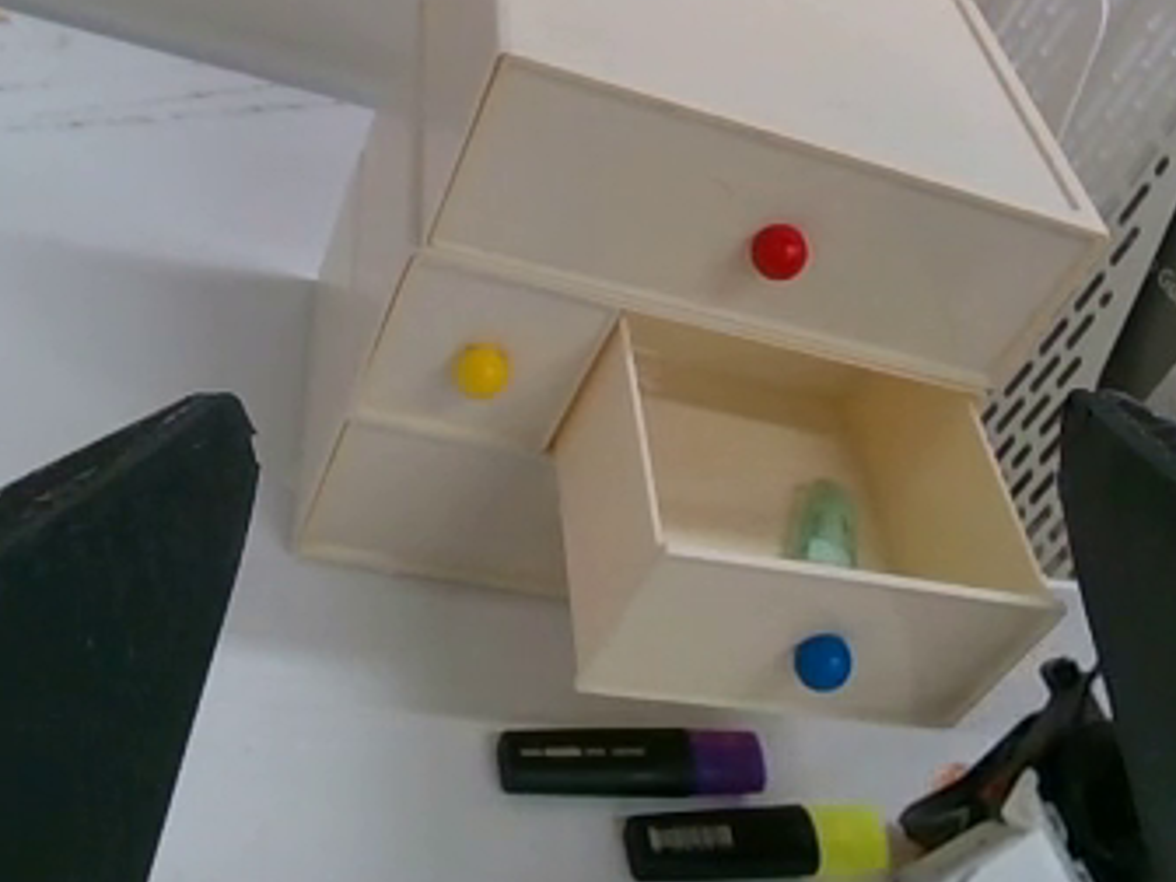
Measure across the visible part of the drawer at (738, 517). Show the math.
Actual span ~ 16.5 cm
Endpoints: (563, 499), (1025, 549)
Apparent span = sqrt((1025 - 563)**2 + (549 - 499)**2) = 465 px
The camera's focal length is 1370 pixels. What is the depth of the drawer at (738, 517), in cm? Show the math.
Distance from the camera = focal length * actual span / apparent span = 1370 * 16.5 / 465 = 48.6 cm
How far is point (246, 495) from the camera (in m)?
0.148
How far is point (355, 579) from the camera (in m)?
0.534
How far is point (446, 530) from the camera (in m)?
0.532
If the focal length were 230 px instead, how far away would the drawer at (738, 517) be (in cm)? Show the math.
Distance from the camera = focal length * actual span / apparent span = 230 * 16.5 / 465 = 8.2 cm
